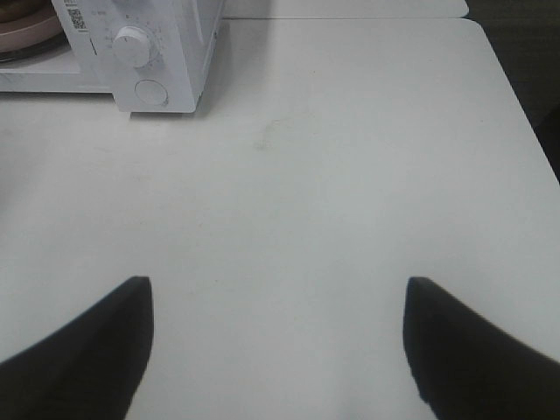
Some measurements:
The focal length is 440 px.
Operator: i need the depth for the bench near (350, 175)
[cm]
Robot: 47.4
Operator: The surface at (41, 230) — depth, in cm?
Robot: 43.6
Operator: depth of the surface at (250, 80)
[cm]
Robot: 58.9
Operator: Please report the distance between the lens and the surface at (234, 40). [cm]
Robot: 65.2
Operator: Given 100 centimetres, is the surface at (289, 162) nearer the camera than that? (yes/no)
Robot: Yes
Operator: Find the depth of the surface at (283, 273). [cm]
Robot: 39.7
Operator: distance camera the surface at (305, 77)
[cm]
Robot: 59.1
Operator: what depth is the surface at (536, 157) at
[cm]
Robot: 49.0
